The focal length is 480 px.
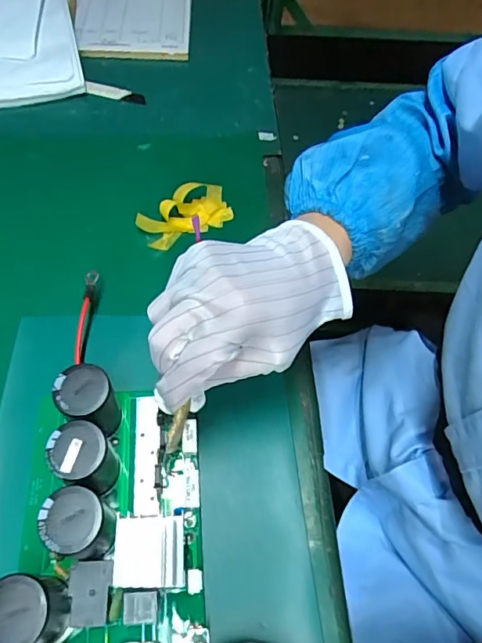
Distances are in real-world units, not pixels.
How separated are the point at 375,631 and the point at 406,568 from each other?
0.192 feet

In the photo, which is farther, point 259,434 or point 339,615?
point 259,434

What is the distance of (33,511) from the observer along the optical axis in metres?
0.292

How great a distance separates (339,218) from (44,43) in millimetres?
441

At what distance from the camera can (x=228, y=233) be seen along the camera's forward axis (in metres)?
0.469

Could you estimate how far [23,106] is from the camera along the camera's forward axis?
0.534 m

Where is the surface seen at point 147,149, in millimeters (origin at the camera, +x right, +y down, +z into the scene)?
(-103, -187, 510)

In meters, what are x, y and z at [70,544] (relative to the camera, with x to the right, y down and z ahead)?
(-0.087, 0.114, 0.238)

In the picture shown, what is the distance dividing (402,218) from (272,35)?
2.471ft

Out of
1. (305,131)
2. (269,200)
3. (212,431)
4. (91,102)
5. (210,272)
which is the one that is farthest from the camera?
(305,131)

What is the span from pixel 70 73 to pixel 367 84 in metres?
0.706

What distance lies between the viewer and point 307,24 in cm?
90.8

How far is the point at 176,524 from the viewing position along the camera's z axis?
0.918ft

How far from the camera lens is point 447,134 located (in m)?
0.357

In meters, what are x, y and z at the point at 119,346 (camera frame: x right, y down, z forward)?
(-0.102, 0.021, 0.390)

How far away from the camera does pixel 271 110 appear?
0.573 meters

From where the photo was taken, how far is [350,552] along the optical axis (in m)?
0.417

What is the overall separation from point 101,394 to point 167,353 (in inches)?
1.85

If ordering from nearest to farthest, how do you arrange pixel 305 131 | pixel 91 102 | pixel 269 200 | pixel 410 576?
pixel 410 576 → pixel 269 200 → pixel 91 102 → pixel 305 131

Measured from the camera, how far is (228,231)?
46.8 cm

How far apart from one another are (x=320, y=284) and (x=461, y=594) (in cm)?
25.8

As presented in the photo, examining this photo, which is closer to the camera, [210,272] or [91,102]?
[210,272]

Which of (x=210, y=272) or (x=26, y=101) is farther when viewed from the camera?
(x=26, y=101)
